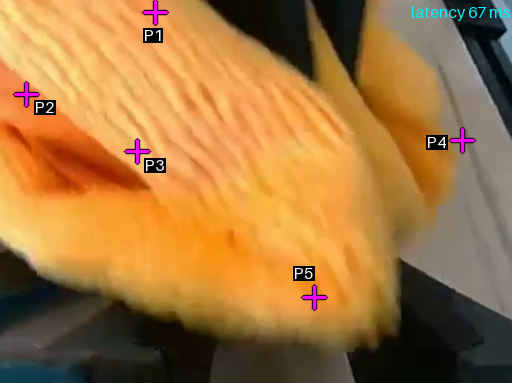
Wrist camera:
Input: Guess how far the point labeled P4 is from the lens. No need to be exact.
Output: That's 16cm.
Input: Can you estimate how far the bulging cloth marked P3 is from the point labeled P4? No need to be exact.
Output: approx 13cm
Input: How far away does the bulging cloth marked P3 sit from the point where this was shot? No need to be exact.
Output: About 7cm.
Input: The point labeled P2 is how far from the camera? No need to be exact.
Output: Roughly 7cm from the viewpoint.
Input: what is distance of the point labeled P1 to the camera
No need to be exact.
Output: Roughly 7cm from the viewpoint.
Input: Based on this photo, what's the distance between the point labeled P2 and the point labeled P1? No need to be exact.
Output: Estimated: 2cm.
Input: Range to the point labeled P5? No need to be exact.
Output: About 7cm from the camera.
